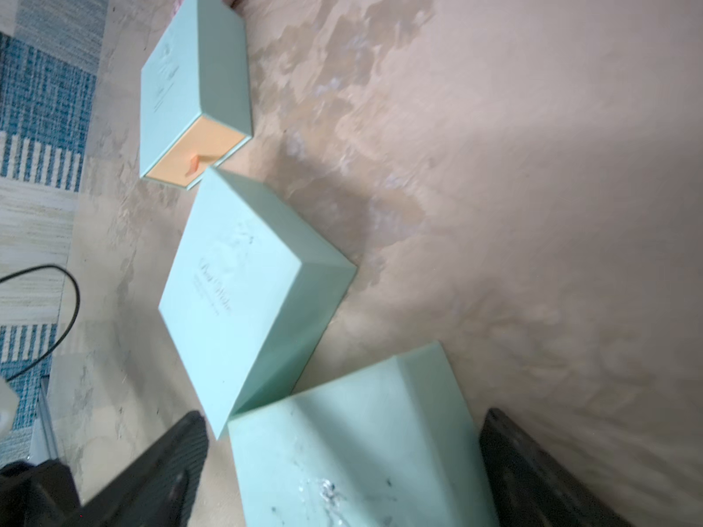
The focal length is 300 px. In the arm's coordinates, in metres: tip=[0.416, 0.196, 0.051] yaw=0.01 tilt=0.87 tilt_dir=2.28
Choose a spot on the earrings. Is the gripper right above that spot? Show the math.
Earrings: at (327, 490)
Going straight down, the gripper lands at: (343, 429)
Offset right in the picture ≈ -0.006 m
Offset up in the picture ≈ -0.018 m
Picture right, in the arm's axes = (cos(yaw), sin(yaw)) = (cos(0.01), sin(0.01)) = (1.000, 0.010)
Picture up, in the arm's axes = (-sin(yaw), cos(yaw)) = (-0.010, 1.000)
Move = offset right × picture right + offset up × picture up = -0.006 × (1.000, 0.010) + (-0.018) × (-0.010, 1.000) = (-0.006, -0.018) m
Goal = tip + move = (0.416, 0.196) + (-0.006, -0.018) = (0.410, 0.178) m
Distance to move = √((-0.006)² + (-0.018)²) = 0.019 m
Lined up (within 0.02 m)? 0.019 < 0.02, so yes
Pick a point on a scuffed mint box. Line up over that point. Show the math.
Scuffed mint box: at (380, 433)
Going straight down, the gripper lands at: (343, 429)
Offset right in the picture ≈ 0.015 m
Offset up in the picture ≈ 0.003 m
Picture right, in the arm's axes = (cos(yaw), sin(yaw)) = (cos(0.01), sin(0.01)) = (1.000, 0.010)
Picture up, in the arm's axes = (-sin(yaw), cos(yaw)) = (-0.010, 1.000)
Move = offset right × picture right + offset up × picture up = 0.015 × (1.000, 0.010) + 0.003 × (-0.010, 1.000) = (0.015, 0.003) m
Goal = tip + move = (0.416, 0.196) + (0.015, 0.003) = (0.431, 0.199) m
Distance to move = √(0.015² + 0.003²) = 0.015 m
Lined up before moving (within 0.02 m)? 0.015 < 0.02, so yes
